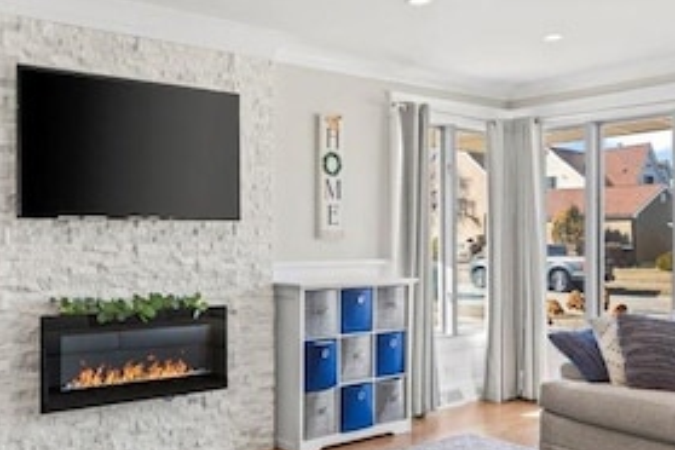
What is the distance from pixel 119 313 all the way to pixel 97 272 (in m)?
0.27

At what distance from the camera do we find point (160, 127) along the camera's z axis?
4041 mm

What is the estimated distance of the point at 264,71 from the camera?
461cm

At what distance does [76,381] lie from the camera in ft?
12.2

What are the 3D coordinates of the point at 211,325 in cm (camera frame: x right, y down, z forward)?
(-74, 58, 427)

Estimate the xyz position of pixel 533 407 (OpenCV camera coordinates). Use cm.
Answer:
(147, 140, 599)

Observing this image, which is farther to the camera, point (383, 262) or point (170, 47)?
point (383, 262)

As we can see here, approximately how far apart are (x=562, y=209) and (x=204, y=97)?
333 cm

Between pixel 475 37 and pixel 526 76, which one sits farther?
pixel 526 76

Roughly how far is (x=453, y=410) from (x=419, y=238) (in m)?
1.36

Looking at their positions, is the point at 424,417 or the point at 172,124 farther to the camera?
the point at 424,417

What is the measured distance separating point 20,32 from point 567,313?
15.2 ft

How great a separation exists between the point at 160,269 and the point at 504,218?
3140 mm

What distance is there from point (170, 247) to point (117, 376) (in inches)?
30.2

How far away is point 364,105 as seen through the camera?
5.38 meters

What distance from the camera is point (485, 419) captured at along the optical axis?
5.56 metres

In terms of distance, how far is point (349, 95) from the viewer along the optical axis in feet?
17.4

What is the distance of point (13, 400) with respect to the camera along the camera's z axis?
353 centimetres

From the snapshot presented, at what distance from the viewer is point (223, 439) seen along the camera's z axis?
14.4 ft

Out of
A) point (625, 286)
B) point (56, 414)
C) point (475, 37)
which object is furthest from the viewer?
point (625, 286)

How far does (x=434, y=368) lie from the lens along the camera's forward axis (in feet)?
18.5

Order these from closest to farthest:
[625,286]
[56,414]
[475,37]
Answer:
[56,414] < [475,37] < [625,286]

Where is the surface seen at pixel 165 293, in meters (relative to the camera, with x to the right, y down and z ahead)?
(-0.97, 0.39, 4.11)
